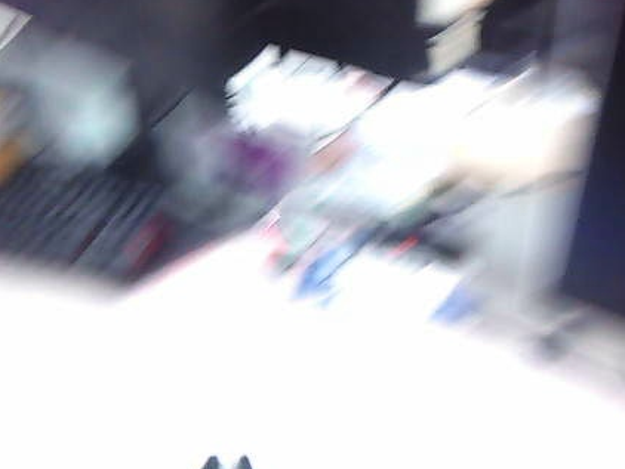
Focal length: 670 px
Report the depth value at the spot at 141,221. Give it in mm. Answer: Roughly 834 mm.
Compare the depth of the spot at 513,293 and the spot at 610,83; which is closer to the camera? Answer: The spot at 610,83.
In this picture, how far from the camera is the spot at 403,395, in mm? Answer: Roughly 652 mm.
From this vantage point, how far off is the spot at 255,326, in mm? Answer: Roughly 732 mm.
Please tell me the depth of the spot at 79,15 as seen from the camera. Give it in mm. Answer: Roughly 750 mm.
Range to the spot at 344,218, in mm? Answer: Roughly 841 mm.
